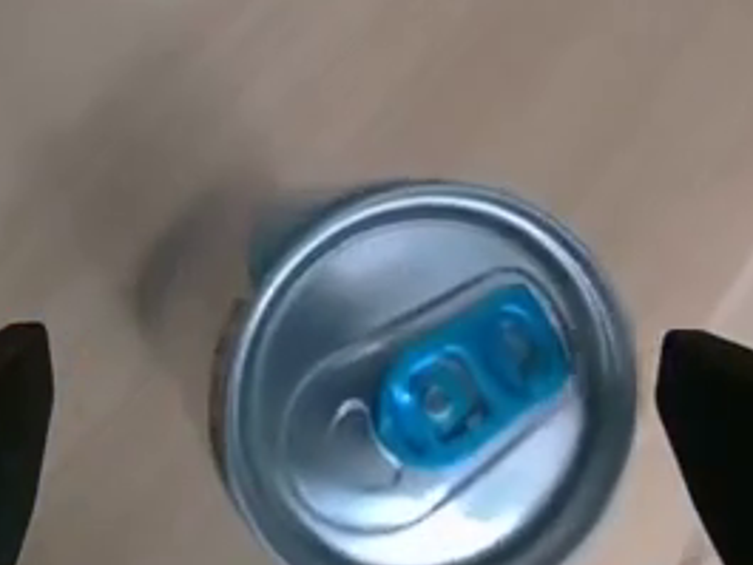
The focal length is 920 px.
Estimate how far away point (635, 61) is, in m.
0.266
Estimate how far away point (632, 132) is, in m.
0.266
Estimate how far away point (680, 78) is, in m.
0.269
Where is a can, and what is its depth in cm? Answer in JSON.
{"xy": [427, 384], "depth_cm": 11.0}
